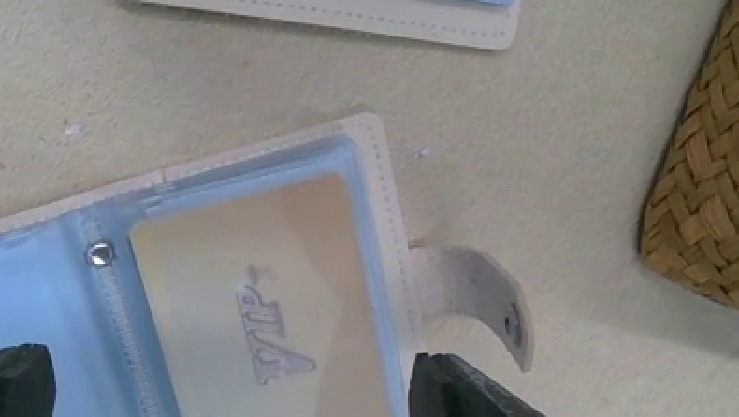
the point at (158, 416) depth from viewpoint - 0.206m.
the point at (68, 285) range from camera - 0.191m.
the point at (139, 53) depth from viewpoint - 0.189m.
